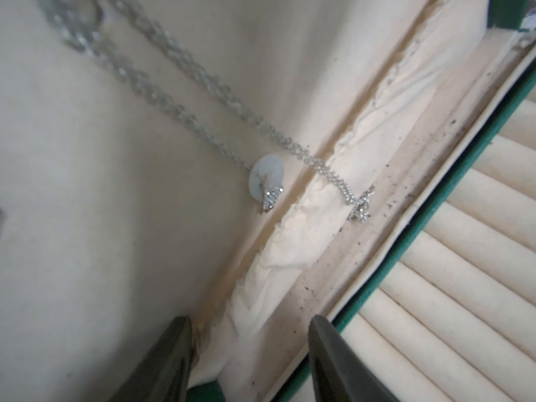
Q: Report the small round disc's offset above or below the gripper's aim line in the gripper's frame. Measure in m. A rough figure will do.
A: That's 0.06 m up, gripper frame.
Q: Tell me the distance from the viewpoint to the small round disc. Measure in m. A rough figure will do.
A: I'd say 0.08 m.
